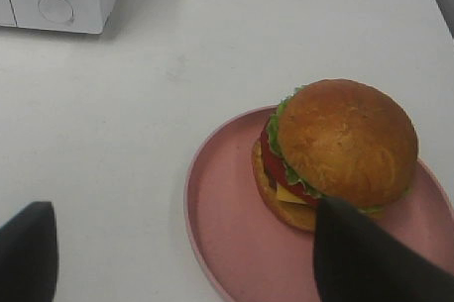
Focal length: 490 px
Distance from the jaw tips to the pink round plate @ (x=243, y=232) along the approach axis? 22.0 cm along the approach axis.
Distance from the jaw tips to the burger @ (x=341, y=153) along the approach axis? 19.5 cm along the approach axis.
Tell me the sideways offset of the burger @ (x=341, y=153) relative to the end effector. Probably 10.9 cm right.
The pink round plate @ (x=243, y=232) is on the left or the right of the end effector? Should be right.
